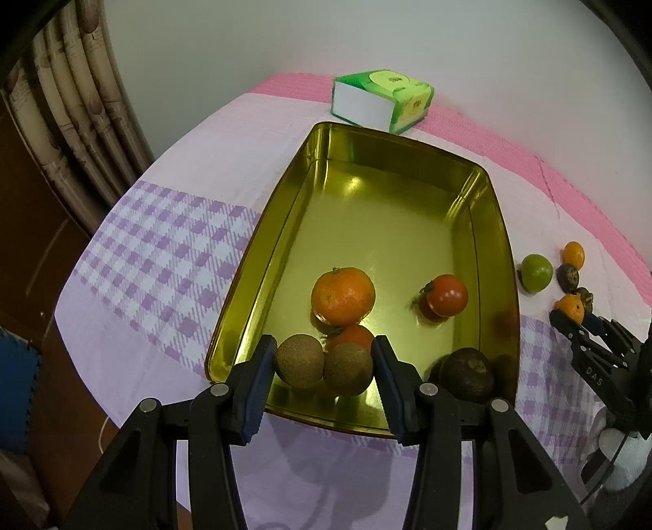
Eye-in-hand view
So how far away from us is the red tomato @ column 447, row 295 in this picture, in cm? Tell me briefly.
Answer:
15.9 cm or so.
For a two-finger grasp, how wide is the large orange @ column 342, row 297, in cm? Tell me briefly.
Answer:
Roughly 3.9 cm.
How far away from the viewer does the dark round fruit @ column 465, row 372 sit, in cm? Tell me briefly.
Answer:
Approximately 13.3 cm.
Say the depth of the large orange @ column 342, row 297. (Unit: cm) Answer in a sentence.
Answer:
I'd say 14.4 cm.
